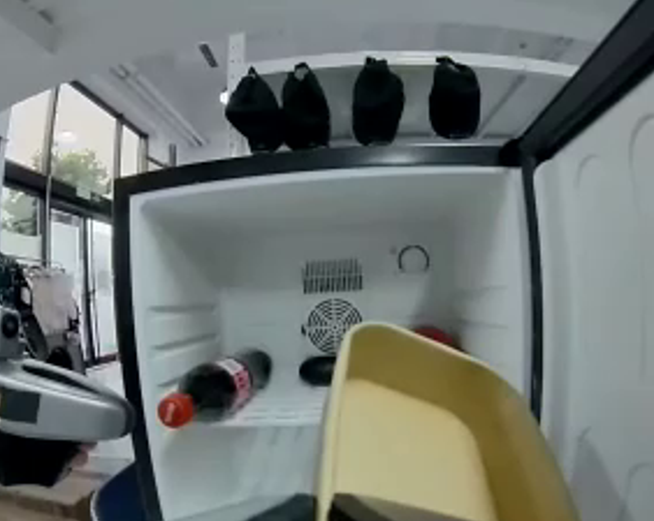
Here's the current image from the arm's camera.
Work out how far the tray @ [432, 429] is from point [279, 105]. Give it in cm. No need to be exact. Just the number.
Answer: 103
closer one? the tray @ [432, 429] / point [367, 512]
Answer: point [367, 512]
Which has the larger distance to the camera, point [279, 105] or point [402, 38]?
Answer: point [402, 38]
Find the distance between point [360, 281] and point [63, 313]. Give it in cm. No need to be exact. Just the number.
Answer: 447
